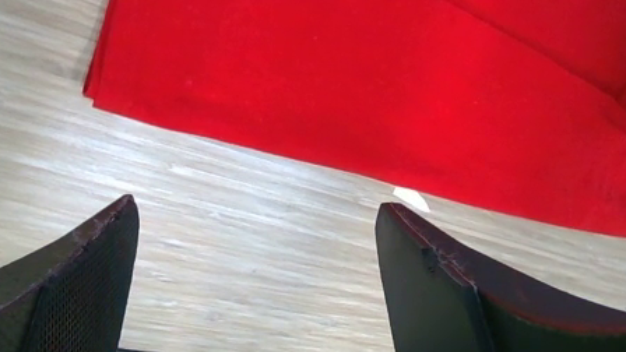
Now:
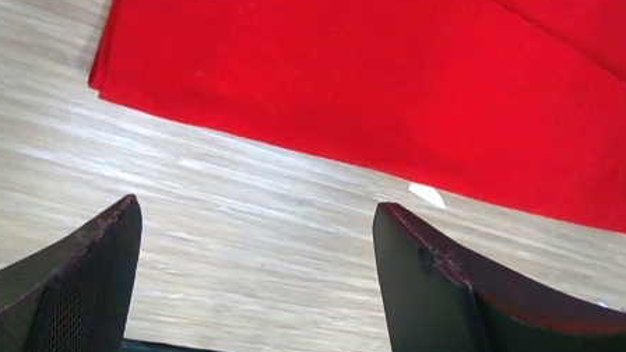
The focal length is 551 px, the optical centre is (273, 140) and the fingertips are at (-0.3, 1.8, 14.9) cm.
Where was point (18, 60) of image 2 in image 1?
[16, 72]
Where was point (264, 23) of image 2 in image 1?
[250, 33]
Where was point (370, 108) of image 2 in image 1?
[354, 114]
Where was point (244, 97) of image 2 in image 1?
[232, 105]
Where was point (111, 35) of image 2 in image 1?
[104, 46]
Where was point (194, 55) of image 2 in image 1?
[184, 64]
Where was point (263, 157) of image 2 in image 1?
[251, 163]
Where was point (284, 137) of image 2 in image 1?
[272, 143]
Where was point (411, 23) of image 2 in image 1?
[389, 32]
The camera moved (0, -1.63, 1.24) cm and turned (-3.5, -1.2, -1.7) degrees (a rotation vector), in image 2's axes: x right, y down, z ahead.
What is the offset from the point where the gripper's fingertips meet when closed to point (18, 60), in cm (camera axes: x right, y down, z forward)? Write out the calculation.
In image 1: (16, 72)
Lens distortion: small
Corrected for the turn = (16, 72) rotated by (3.5, 1.2, 1.7) degrees = (30, 31)
Parallax in y = 31 - 60 = -29 px
Pixels from centre = 31 - 140 = -109 px
Depth = (focal length * move down - pixels from centre * move ahead) / parallax = (551 * (-1.63) - (-109) * 1.24) / (-29) = (-898.13 - (-135.16)) / (-29) = -762.97 / (-29) = 26.3 cm
Right of the camera = (x - centre x) * depth / focal length = (18 - 273) * 26.3 / 551 = -12.2 cm
Down from the camera = (y - centre y) * depth / focal length = (60 - 140) * 26.3 / 551 = -3.8 cm
Offset = (right, down, depth) - fingertips = (-12.2, -3.8, 26.3) - (-0.3, 1.8, 14.9) = (-11.9, -5.6, 11.4) cm
Would closing now pinch that exact spot? no
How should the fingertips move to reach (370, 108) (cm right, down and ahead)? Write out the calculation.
In image 1: (354, 114)
Lens distortion: small
Corrected for the turn = (354, 114) rotated by (3.5, 1.2, 1.7) degrees = (367, 83)
Parallax in y = 83 - 108 = -25 px
Pixels from centre = 83 - 140 = -57 px
Depth = (focal length * move down - pixels from centre * move ahead) / parallax = (551 * (-1.63) - (-57) * 1.24) / (-25) = (-898.13 - (-70.68)) / (-25) = -827.45 / (-25) = 33.1 cm
Right of the camera = (x - centre x) * depth / focal length = (370 - 273) * 33.1 / 551 = 5.8 cm
Down from the camera = (y - centre y) * depth / focal length = (108 - 140) * 33.1 / 551 = -1.9 cm
Offset = (right, down, depth) - fingertips = (5.8, -1.9, 33.1) - (-0.3, 1.8, 14.9) = (6.1, -3.7, 18.2) cm
Would closing now pinch that exact spot? no
